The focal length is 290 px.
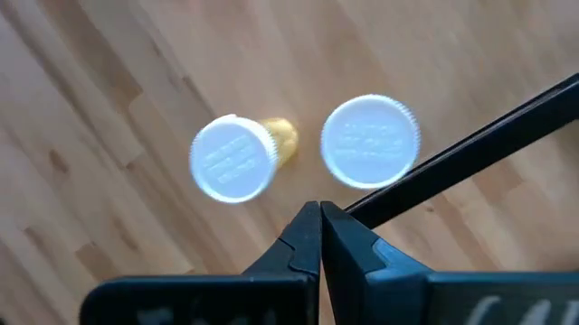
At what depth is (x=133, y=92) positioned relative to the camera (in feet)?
1.045

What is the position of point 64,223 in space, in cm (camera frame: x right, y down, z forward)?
(-29.5, 7.8, 36.9)

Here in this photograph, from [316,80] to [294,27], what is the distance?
2.7cm

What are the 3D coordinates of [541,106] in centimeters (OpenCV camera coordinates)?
(8.2, -1.8, 9.7)

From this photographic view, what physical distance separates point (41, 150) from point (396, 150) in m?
0.436

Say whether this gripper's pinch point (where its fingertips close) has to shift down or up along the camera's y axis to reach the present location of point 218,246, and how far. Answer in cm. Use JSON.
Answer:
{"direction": "down", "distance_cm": 8.0}

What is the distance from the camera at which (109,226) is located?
359 mm

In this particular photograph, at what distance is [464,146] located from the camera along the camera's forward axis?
0.340ft

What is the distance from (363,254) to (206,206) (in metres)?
0.291

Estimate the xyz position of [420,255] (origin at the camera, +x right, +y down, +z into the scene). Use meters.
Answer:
(0.130, 0.098, 0.304)

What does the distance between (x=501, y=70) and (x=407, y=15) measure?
0.155 ft

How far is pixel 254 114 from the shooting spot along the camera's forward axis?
0.149 metres

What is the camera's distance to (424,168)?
10.8cm

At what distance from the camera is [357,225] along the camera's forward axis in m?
0.083

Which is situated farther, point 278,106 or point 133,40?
point 133,40

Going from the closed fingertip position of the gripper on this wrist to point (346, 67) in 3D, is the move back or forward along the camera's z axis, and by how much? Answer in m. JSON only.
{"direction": "forward", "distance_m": 0.028}

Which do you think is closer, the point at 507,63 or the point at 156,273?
the point at 507,63

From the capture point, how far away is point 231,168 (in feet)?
0.295

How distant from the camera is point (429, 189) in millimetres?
108

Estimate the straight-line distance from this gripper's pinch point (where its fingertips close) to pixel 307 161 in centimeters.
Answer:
4.4

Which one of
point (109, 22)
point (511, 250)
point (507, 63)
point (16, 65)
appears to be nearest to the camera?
point (507, 63)

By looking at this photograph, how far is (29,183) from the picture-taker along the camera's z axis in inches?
14.43

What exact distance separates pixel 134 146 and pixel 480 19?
33.8cm

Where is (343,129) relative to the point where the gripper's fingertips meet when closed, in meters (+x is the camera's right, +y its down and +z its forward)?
(0.003, -0.028, -0.028)

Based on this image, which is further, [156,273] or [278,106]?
[156,273]

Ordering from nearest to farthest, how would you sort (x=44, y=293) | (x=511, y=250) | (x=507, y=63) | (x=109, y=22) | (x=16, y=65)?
(x=507, y=63)
(x=511, y=250)
(x=109, y=22)
(x=16, y=65)
(x=44, y=293)

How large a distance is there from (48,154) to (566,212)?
56.6cm
